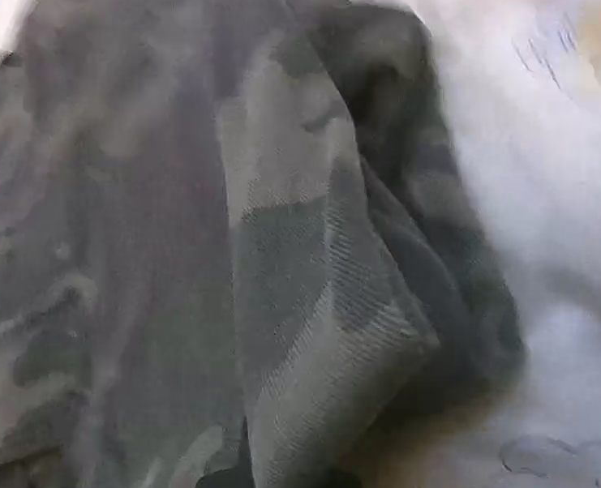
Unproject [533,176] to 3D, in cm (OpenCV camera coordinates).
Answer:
(6.7, -2.1, 13.2)

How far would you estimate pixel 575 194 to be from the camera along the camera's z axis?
0.12 meters

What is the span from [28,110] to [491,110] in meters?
0.32

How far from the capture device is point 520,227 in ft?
0.43

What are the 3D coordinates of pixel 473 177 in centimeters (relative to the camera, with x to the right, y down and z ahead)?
(5.3, -2.1, 14.7)

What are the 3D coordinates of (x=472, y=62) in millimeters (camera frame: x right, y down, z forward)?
(60, -65, 160)

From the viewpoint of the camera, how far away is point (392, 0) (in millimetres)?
197

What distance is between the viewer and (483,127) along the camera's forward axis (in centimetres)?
14.9

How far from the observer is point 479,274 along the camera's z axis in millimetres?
137

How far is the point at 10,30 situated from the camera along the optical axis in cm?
51.3

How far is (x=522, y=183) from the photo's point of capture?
134mm

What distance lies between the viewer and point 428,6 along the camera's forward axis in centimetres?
18.4

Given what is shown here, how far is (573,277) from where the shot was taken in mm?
119

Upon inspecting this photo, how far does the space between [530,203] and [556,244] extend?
0.047 ft

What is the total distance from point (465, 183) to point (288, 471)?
10.3 centimetres
